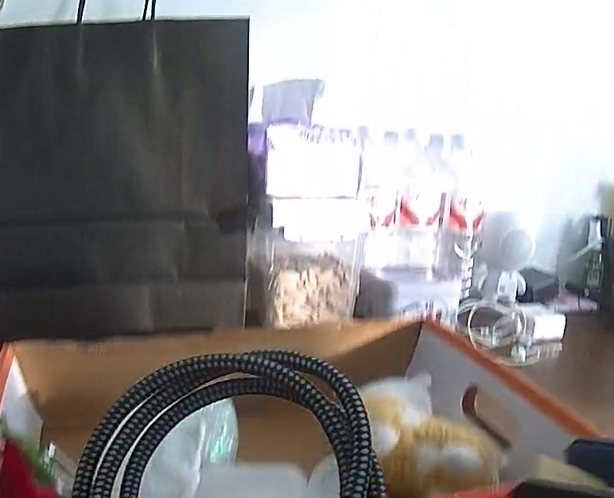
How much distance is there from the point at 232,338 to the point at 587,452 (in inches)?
11.13

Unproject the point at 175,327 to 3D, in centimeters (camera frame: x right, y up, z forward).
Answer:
(-13.3, -7.8, 58.7)

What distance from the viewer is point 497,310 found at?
694mm

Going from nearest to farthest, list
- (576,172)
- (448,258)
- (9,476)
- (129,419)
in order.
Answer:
(129,419) < (9,476) < (448,258) < (576,172)

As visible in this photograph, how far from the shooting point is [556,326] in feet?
2.219

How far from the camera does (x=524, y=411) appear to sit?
0.361 metres

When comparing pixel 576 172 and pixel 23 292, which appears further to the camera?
pixel 576 172

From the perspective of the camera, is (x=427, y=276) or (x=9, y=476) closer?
(x=9, y=476)

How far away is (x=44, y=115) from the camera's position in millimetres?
521

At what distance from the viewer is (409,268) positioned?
699 mm

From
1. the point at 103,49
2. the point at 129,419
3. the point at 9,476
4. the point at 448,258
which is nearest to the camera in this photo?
the point at 129,419

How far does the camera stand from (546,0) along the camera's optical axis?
2.539 ft

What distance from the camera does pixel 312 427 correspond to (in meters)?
0.434

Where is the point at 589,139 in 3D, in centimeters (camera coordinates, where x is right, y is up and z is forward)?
(43.8, 18.6, 84.2)

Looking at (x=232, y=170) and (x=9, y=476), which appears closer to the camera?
(x=9, y=476)

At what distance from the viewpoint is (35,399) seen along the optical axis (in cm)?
38.5

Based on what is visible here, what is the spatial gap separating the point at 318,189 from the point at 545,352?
0.313 m

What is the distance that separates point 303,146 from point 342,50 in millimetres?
203

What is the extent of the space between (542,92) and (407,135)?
248mm

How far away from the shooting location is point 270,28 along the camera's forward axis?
2.200ft

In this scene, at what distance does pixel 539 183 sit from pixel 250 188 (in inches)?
18.43

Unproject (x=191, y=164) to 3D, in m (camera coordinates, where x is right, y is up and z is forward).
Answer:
(-0.110, 0.084, 0.567)

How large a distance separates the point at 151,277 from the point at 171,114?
162 mm
